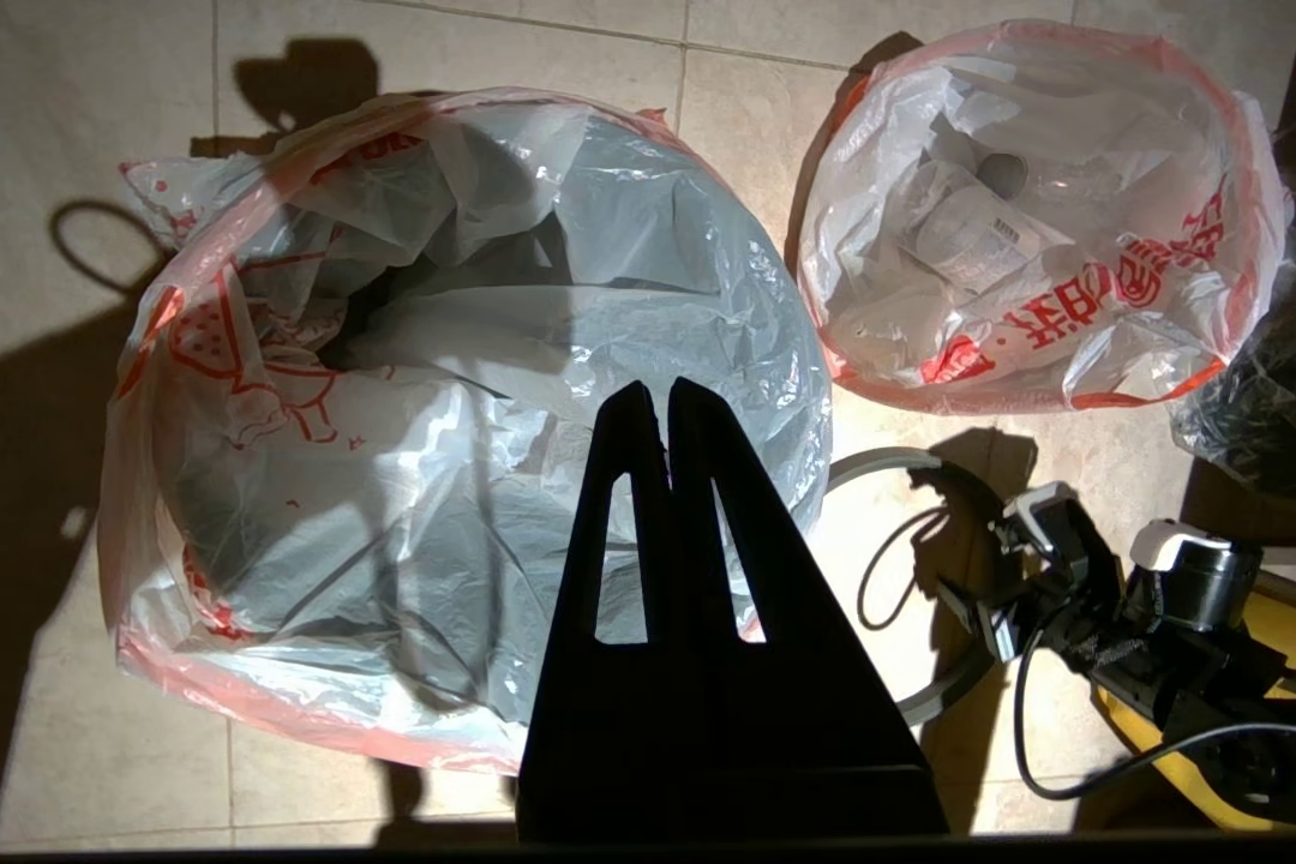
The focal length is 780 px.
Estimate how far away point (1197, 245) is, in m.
0.34
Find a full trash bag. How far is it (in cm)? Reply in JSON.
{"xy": [1024, 240], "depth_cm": 42.6}
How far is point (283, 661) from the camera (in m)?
0.30
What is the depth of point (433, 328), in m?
0.34
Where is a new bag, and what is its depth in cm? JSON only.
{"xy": [496, 360], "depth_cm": 33.4}
